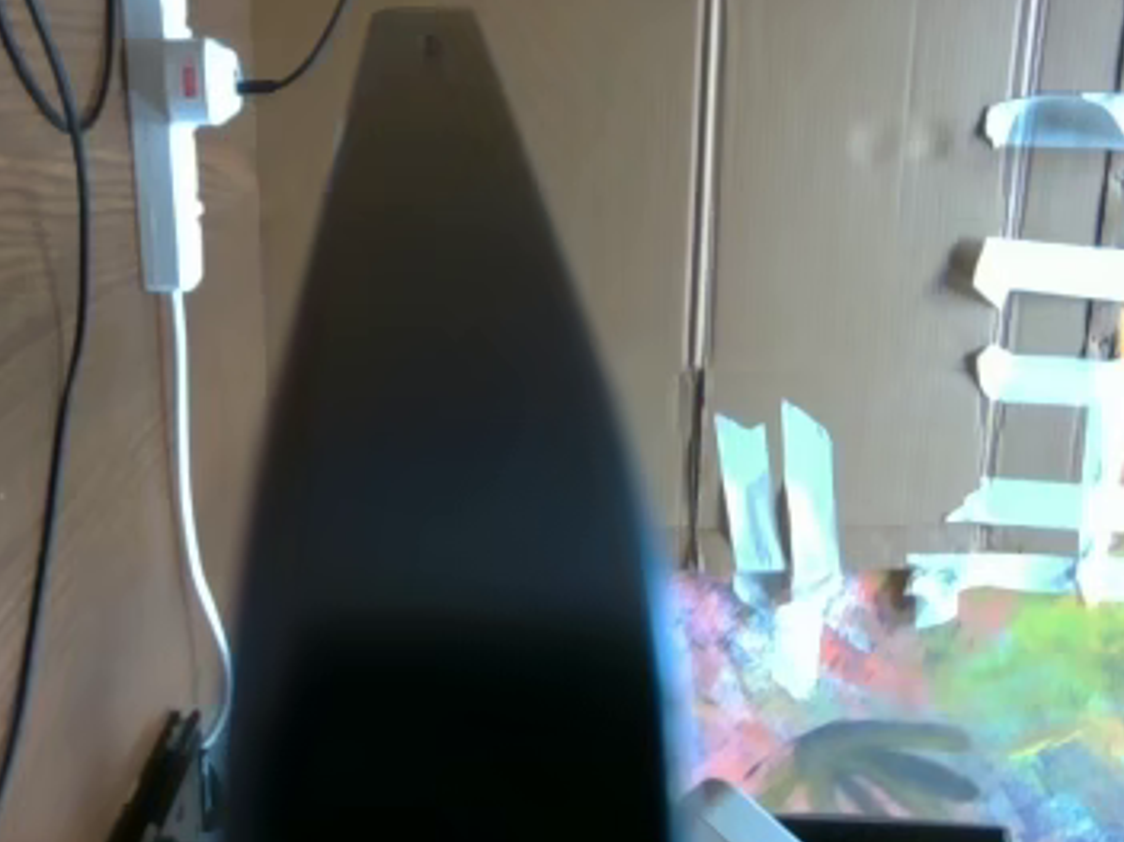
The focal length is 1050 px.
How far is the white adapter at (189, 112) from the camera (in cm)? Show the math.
Real size ≈ 6.1 cm
Edge pixels: (132, 117), (237, 108)
Size in the image = √((237 − 132)² + (117 − 108)²) = 105 px
Distance = focal length × real size / size in the image = 1050 × 6.1 / 105 = 61.0 cm
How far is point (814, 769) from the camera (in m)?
1.159
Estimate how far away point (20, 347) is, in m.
0.458
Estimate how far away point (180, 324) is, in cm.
70.0
